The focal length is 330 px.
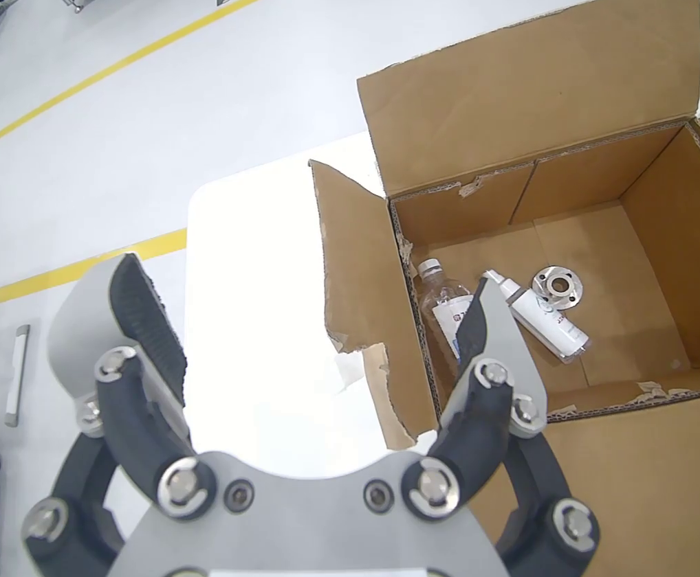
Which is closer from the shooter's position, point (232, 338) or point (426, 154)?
point (426, 154)

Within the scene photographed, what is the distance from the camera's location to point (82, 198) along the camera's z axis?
160.4cm

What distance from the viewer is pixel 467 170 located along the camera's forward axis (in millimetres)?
347

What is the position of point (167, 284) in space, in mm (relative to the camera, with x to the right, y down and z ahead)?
(-775, -13, 1324)

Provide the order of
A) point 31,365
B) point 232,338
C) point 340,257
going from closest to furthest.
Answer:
point 340,257, point 232,338, point 31,365

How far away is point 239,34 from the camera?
1.650 metres

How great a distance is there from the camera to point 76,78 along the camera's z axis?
1.953 m

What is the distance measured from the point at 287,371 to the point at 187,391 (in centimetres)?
18.3

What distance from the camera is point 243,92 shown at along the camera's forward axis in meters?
1.526

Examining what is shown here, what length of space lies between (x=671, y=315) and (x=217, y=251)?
0.661m

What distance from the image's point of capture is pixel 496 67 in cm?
29.1

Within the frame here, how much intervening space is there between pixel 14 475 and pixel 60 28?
3360 mm

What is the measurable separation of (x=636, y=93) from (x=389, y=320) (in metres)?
0.311

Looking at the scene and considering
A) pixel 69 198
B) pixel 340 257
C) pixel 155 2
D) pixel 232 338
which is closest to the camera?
pixel 340 257

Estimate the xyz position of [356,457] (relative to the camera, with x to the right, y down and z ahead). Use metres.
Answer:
(0.008, 0.226, 0.455)

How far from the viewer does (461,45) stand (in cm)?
28.2

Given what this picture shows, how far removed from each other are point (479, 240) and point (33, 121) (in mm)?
3067

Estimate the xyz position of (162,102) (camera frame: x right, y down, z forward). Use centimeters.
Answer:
(-104.7, -104.8, 165.4)

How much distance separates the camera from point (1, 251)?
1670 millimetres

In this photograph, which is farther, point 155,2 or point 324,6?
point 155,2

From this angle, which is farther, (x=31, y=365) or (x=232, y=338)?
(x=31, y=365)

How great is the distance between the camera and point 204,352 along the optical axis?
1.786 ft

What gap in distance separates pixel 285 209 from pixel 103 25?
9.667 ft
